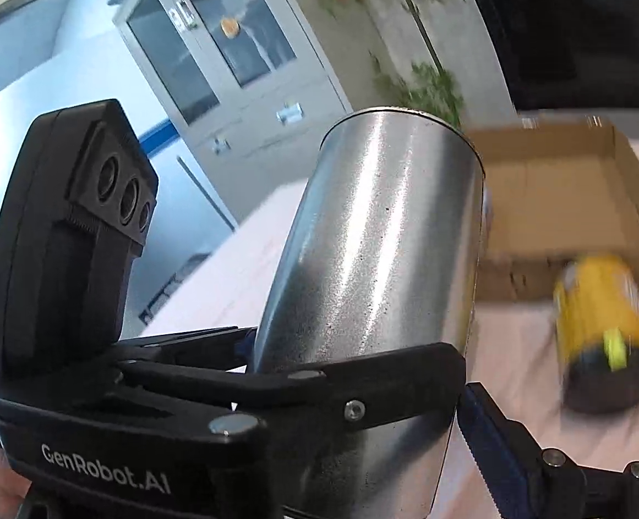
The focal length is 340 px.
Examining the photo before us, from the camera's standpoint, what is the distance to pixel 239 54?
3.288ft

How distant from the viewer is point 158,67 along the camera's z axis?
1207mm

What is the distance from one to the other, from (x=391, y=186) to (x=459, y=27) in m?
1.203

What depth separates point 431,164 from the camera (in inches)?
5.80

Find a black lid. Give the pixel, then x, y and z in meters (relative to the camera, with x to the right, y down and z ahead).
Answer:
(609, 386), at (0.216, 0.089, 0.171)

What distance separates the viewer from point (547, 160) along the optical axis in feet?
1.631

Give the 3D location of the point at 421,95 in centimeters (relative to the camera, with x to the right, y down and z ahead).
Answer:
(35.9, -61.1, 110.4)

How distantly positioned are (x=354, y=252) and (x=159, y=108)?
169.4cm

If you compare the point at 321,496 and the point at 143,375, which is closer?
the point at 143,375

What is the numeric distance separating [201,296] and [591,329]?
0.718 meters

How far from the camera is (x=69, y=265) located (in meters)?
0.084

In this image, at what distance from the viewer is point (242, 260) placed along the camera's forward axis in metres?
0.765

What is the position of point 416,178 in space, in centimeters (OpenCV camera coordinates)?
(4.2, -3.6, 14.3)

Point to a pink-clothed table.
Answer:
[617,444]

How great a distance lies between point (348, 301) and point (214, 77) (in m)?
1.296

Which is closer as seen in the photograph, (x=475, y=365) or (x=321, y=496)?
(x=321, y=496)

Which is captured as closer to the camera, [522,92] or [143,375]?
[143,375]

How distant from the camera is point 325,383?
76 millimetres

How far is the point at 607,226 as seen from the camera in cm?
33.2
